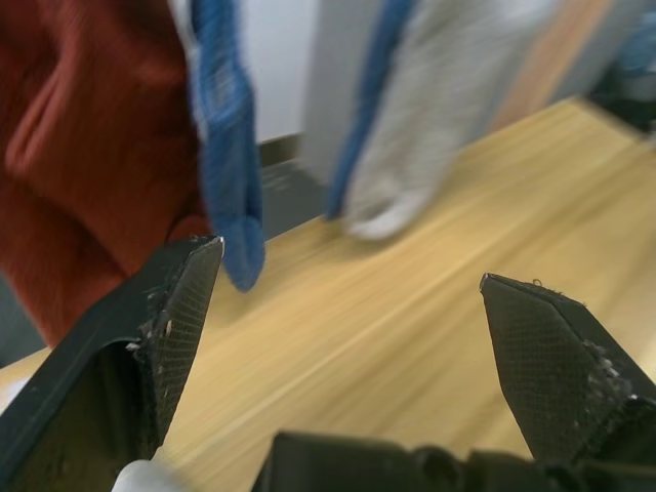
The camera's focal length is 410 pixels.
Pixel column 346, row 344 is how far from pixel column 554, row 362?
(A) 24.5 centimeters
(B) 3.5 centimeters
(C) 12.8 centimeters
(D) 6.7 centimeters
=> A
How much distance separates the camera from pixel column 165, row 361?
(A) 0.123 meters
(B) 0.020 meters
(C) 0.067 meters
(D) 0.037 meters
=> C
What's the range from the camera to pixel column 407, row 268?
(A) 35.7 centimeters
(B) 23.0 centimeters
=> A
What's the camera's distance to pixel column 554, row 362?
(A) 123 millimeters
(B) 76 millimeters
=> B
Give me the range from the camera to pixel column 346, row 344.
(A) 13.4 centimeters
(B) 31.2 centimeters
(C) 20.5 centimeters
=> B
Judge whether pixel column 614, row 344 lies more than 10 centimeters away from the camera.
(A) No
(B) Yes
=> A
